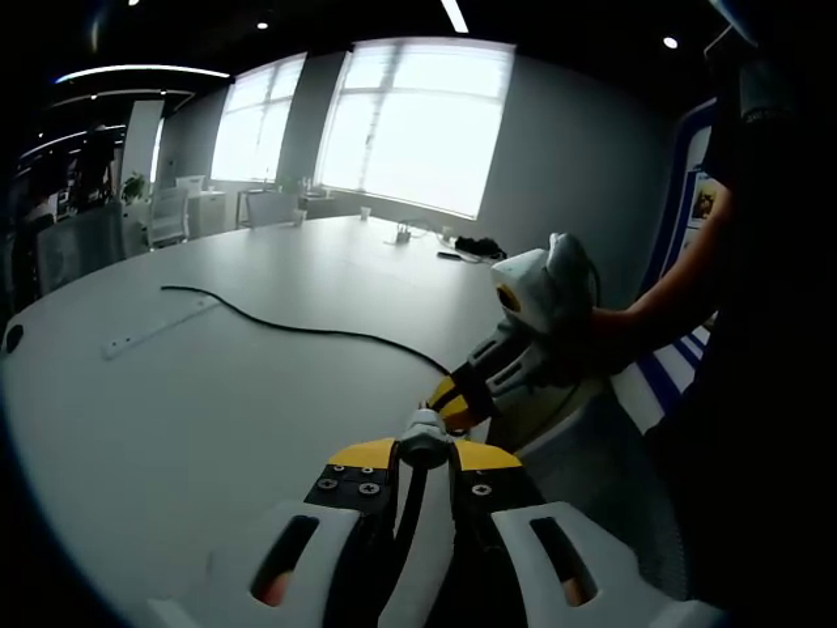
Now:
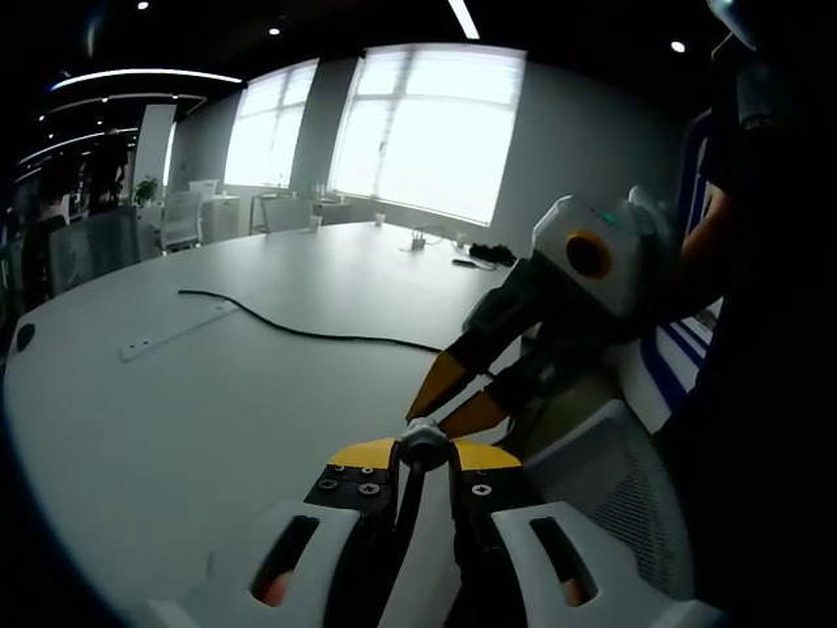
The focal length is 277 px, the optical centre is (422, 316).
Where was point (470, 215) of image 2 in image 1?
[456, 208]
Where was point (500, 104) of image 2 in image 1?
[488, 97]
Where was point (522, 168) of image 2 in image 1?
[509, 161]
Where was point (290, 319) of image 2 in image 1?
[274, 314]
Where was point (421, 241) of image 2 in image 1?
[406, 234]
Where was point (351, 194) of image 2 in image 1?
[337, 188]
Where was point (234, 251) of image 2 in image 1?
[219, 247]
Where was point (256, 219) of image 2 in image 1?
[242, 214]
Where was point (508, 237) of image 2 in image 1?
[494, 230]
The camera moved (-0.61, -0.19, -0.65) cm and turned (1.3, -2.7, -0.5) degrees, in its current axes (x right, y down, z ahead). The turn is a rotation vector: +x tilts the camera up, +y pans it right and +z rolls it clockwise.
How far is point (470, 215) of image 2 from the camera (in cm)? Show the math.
Same point in image 1: (456, 208)
Lens distortion: small
Corrected for the turn = (456, 208) rotated by (-1.3, 2.7, 0.5) degrees = (470, 215)
Shift in x = 470 − 470 = 0 px, too small to triangulate
Depth ≈ 245.7 cm
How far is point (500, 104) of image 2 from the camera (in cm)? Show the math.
Same point in image 1: (488, 97)
Lens distortion: too large to triangulate
Depth ≈ 195.9 cm
